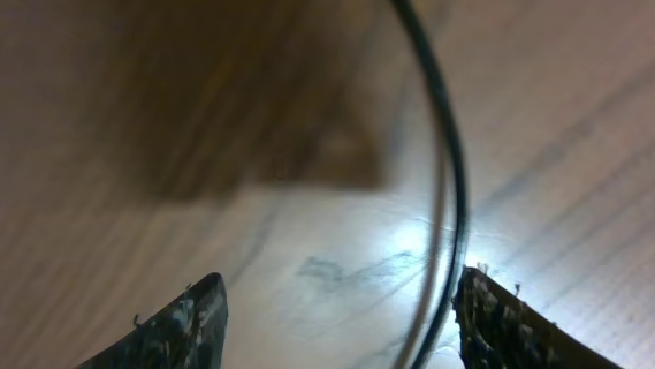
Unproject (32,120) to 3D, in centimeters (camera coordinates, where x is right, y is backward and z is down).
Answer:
(-9.0, -11.4, -2.0)

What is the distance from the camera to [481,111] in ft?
0.398

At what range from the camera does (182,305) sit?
0.081m

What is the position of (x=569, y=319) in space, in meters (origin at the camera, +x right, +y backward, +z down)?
(0.096, -0.147, 0.054)

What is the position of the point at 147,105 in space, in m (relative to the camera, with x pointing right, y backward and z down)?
(-0.055, -0.115, -0.024)

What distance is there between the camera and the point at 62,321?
0.439 ft

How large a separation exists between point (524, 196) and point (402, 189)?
0.044m

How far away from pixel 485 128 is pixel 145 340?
11.2 centimetres

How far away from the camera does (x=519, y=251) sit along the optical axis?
137 mm

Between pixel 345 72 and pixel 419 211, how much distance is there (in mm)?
54

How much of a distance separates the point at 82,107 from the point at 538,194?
0.502 ft

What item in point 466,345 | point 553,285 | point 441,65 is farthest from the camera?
point 553,285

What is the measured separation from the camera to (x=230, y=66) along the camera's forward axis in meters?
0.113

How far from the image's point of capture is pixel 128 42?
11.0cm

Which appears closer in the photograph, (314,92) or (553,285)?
(314,92)

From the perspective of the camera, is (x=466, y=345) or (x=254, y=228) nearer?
(x=466, y=345)

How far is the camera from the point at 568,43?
0.383 ft

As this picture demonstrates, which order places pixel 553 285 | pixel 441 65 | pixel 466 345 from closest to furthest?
pixel 466 345 < pixel 441 65 < pixel 553 285

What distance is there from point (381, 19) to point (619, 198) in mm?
108

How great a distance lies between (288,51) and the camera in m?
0.113

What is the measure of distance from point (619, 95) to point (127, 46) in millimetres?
159

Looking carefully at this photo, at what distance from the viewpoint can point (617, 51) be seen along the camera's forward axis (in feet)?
0.388

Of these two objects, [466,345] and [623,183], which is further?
[623,183]
